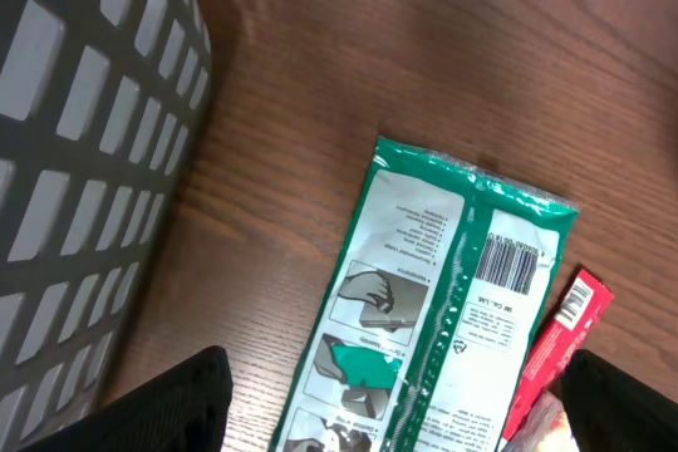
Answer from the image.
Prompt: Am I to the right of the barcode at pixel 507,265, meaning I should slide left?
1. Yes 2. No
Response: 2

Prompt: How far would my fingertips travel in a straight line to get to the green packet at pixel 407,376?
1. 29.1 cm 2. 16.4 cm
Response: 2

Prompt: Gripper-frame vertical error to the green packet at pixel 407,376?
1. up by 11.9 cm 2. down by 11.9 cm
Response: 2

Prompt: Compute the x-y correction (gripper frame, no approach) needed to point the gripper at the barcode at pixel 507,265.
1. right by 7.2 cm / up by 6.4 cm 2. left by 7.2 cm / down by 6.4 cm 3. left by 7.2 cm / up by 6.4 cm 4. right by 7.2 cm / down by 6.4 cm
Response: 4

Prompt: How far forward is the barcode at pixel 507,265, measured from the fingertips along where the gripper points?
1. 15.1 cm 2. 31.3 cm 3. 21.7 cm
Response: 1

